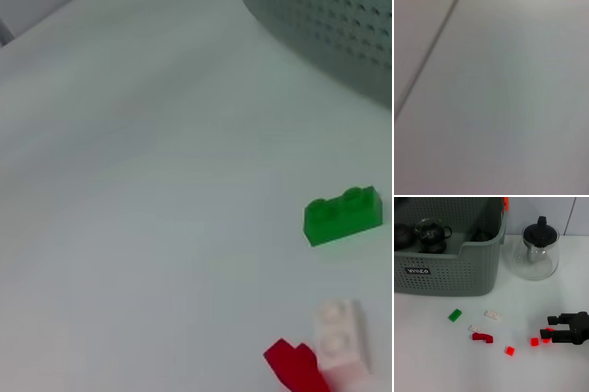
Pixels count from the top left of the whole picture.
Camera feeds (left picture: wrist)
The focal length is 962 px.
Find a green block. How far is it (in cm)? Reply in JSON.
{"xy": [341, 216], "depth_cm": 39.3}
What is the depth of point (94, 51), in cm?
69.4
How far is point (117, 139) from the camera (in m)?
0.566
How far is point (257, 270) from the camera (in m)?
0.406
